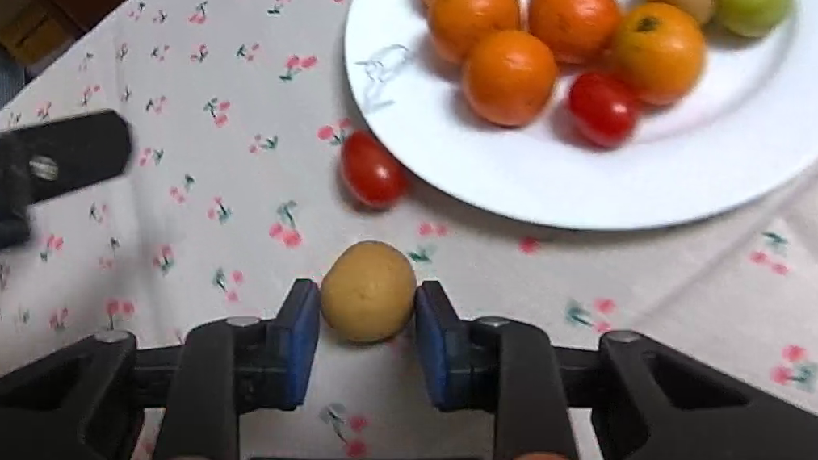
Relative to the white plate near (x=769, y=104), which way is the red cherry tomato near (x=374, y=177) in the photo: right or left?
left
Is the red cherry tomato near (x=374, y=177) small enough across to fit between gripper fingers set to 3 cm? (Y/N)
Y
For the white plate near (x=769, y=104) to reach the red cherry tomato near (x=374, y=177), which vertical direction in the image does it need to move?
down
